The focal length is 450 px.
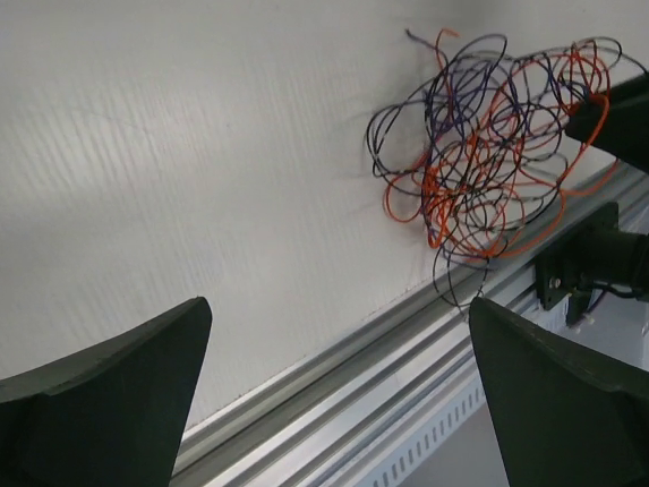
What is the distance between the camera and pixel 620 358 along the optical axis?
69.1 cm

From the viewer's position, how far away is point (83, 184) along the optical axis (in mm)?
204

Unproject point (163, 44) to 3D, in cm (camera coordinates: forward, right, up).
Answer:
(21.6, -7.8, 9.5)

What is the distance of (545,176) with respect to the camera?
1.491 ft

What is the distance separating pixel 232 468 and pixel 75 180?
0.639 feet

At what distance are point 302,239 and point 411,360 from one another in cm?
15.8

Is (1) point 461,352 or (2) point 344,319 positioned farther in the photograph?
(1) point 461,352

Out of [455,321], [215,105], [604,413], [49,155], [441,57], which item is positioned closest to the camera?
[604,413]

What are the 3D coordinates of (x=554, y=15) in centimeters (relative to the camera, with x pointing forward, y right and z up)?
(41.3, 21.4, 21.3)

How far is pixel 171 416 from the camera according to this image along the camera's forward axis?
0.12m

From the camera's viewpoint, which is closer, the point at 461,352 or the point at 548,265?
the point at 461,352

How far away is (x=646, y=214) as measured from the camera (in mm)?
663

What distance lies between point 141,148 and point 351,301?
6.63 inches

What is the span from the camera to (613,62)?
50.5 centimetres

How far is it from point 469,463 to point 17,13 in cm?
51.7

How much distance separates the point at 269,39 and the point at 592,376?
9.10 inches

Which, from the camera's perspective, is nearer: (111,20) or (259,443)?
(111,20)

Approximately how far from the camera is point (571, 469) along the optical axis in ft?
0.27

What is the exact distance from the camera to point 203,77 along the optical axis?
0.23 meters

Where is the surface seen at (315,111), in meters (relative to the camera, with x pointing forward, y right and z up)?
(0.271, -0.007, 0.079)

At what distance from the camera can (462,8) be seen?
336mm

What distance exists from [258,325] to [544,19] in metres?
0.38

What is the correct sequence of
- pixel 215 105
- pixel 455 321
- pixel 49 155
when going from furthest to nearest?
pixel 455 321
pixel 215 105
pixel 49 155
